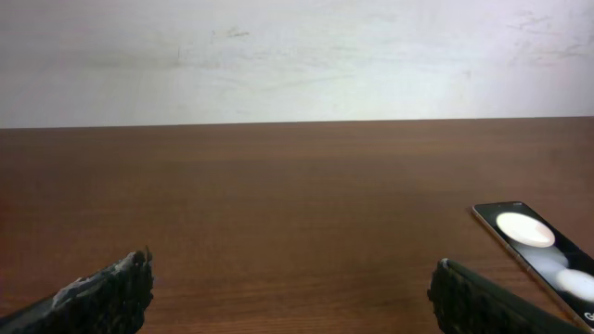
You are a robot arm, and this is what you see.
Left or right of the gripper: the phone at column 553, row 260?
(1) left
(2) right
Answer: 2
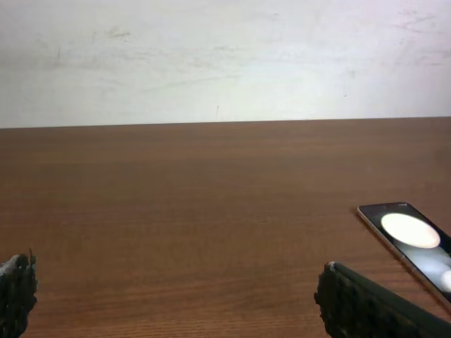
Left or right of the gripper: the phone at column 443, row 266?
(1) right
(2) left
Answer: 1
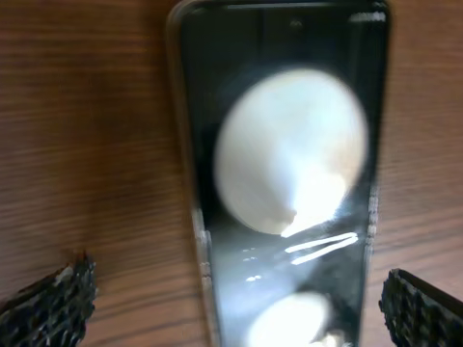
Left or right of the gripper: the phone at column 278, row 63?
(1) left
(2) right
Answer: 2
